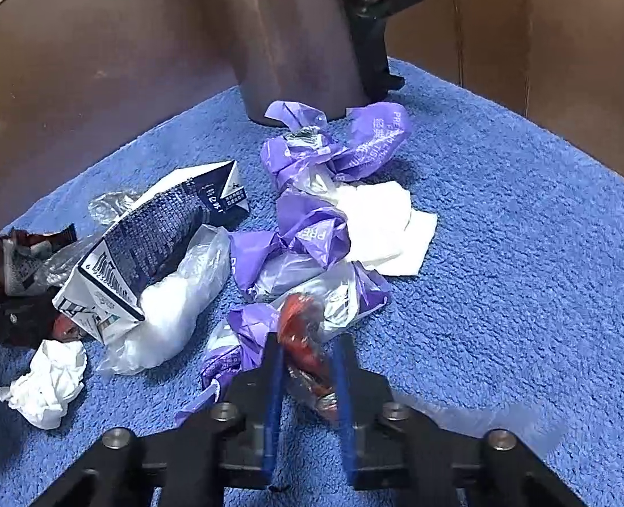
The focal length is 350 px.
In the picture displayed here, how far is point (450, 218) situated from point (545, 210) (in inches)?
2.42

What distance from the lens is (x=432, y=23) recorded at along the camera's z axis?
0.503 metres

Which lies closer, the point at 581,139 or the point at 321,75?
the point at 321,75

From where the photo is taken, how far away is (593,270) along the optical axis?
13.9 centimetres

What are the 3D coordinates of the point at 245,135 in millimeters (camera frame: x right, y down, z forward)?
(-60, -105, 297)

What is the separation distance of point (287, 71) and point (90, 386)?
267 mm

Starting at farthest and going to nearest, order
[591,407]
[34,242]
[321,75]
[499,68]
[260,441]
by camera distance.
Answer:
[499,68] > [321,75] > [34,242] > [591,407] > [260,441]

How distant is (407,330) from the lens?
0.150 metres

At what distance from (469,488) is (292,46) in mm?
284

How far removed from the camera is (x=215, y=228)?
194 millimetres

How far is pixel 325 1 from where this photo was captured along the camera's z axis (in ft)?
0.694

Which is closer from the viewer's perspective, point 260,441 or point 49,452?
point 260,441

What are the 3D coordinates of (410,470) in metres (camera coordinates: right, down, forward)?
(0.020, 0.044, 0.059)

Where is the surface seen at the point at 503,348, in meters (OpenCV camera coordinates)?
(0.083, 0.041, 0.132)

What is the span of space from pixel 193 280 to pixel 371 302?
0.280 ft

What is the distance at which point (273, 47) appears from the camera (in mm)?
243

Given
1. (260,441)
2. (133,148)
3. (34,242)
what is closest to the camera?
(260,441)

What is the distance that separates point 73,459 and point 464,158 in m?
0.305

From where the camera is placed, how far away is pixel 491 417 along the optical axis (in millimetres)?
115

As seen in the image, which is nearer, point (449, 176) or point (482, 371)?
point (482, 371)

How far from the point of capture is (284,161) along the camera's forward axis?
18.3cm

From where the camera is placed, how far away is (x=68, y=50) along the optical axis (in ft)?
0.888
